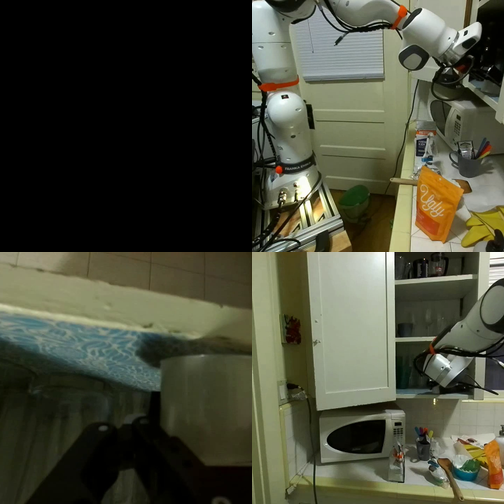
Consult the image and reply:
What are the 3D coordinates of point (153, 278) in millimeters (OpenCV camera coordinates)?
(50, -184, 472)

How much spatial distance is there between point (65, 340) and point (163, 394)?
0.058 metres

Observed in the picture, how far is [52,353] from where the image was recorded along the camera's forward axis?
16.1 cm

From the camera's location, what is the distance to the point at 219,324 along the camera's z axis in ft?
0.416

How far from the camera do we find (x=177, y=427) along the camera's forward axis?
0.118 meters

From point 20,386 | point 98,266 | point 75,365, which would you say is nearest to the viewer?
point 75,365

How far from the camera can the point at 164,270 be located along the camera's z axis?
0.480 meters

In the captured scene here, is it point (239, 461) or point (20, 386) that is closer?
point (239, 461)

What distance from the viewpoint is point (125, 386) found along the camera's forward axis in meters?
0.240

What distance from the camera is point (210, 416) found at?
4.31 inches

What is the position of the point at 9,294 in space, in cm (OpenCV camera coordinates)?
(-4.7, -3.4, 11.2)

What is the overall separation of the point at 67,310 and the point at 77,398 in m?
0.122

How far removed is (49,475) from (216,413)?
70mm

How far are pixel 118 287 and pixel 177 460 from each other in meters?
0.081

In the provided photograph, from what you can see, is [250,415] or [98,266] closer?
[250,415]

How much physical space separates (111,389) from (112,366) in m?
0.052

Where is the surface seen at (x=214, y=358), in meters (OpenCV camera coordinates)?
(0.039, -0.009, 0.110)

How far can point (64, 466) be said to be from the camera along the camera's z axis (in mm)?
95

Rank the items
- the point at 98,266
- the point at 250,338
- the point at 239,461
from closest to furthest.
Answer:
the point at 239,461 → the point at 250,338 → the point at 98,266

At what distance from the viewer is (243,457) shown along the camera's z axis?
0.106 m

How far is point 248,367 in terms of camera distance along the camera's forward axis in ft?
0.362

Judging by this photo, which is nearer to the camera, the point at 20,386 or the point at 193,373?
the point at 193,373

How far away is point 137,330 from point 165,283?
15.32 inches
